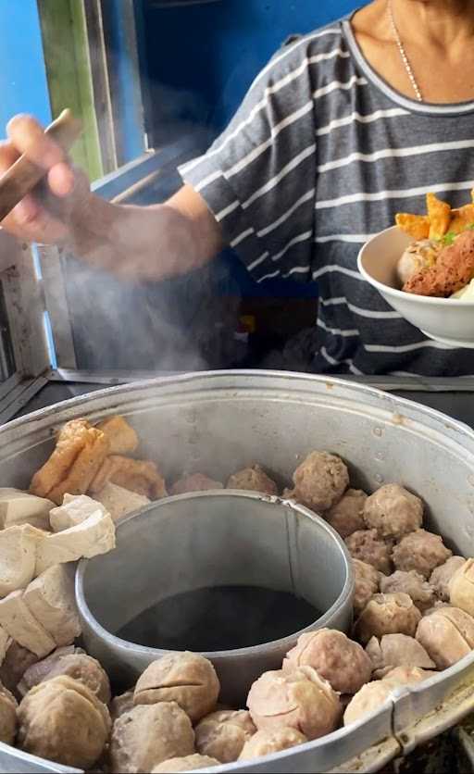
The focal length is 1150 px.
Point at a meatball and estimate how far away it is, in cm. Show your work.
Position in the image: (294, 703)
Edges: (248, 694), (340, 710)
Size in the image = sqrt((340 - 248)^2 + (710 - 694)^2) = 93 px
Real size: about 5.2 cm
Distance from the camera = focal length * real size / size in the image = 1150 * 5.2 / 93 = 64.3 cm
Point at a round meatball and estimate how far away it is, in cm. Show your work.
Position in the image: (331, 659)
Edges: (295, 645), (370, 674)
Size in the image = sqrt((370 - 295)^2 + (674 - 645)^2) = 80 px
Real size: about 4.7 cm
Distance from the camera = focal length * real size / size in the image = 1150 * 4.7 / 80 = 67.6 cm
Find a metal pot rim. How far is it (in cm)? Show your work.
Position in the image: (225, 653)
Edges: (78, 597), (350, 558)
Size in the image = sqrt((350 - 78)^2 + (597 - 558)^2) = 275 px
Real size: about 17.2 cm
Distance from the camera = focal length * real size / size in the image = 1150 * 17.2 / 275 = 71.9 cm
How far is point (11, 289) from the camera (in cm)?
98.4
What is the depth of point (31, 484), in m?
0.856
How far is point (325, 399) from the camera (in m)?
0.896
